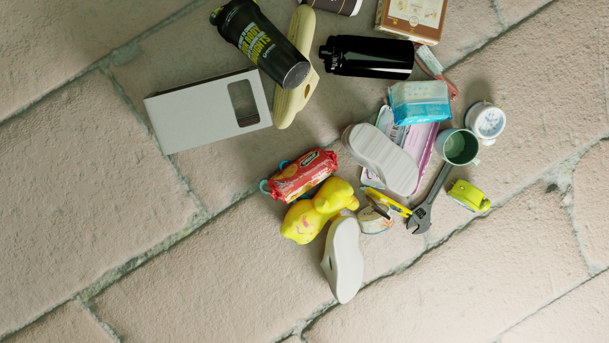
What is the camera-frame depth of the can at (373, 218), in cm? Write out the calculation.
Edge pixels: (357, 220), (393, 220)
Real size parallel to the image plane ≈ 9.0 cm
Size in pixels = 393 − 357 = 36 px
Focal length ≈ 440 px
Distance = focal length × real size ÷ size in pixels = 440 × 9.0 ÷ 36 = 110.0 cm
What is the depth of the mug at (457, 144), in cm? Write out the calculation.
Edge pixels: (434, 147), (479, 147)
Real size parallel to the image plane ≈ 10.6 cm
Size in pixels = 479 − 434 = 45 px
Distance = focal length × real size ÷ size in pixels = 440 × 10.6 ÷ 45 = 103.6 cm
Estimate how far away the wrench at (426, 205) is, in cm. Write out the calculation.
Edge pixels: (451, 164), (412, 233)
Real size parallel to the image plane ≈ 20.2 cm
Size in pixels = √((451 − 412)² + (233 − 164)²) = 79 px
Distance = focal length × real size ÷ size in pixels = 440 × 20.2 ÷ 79 = 112.5 cm
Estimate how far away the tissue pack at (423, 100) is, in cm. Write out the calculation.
Edge pixels: (389, 101), (449, 101)
Real size parallel to the image plane ≈ 13.8 cm
Size in pixels = 449 − 389 = 60 px
Distance = focal length × real size ÷ size in pixels = 440 × 13.8 ÷ 60 = 101.2 cm
